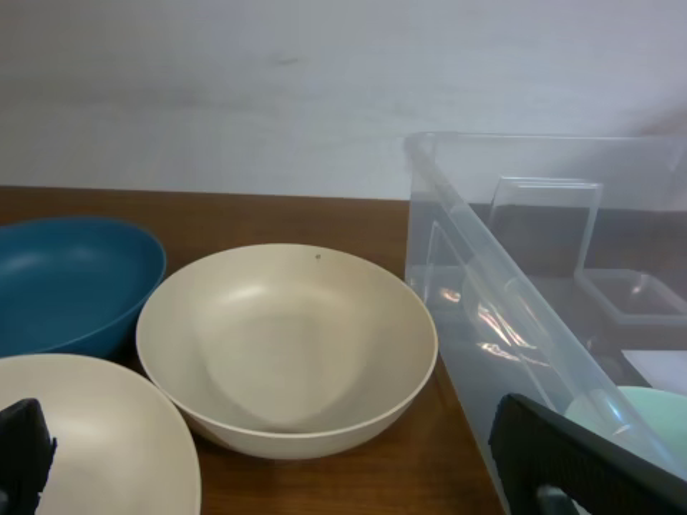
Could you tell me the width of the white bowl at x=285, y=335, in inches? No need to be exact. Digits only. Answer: 7
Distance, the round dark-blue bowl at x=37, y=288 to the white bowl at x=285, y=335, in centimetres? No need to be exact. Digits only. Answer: 24
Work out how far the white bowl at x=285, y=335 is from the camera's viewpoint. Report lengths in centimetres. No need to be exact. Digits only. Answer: 38
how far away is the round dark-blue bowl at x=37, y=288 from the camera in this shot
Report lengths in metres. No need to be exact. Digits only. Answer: 0.43
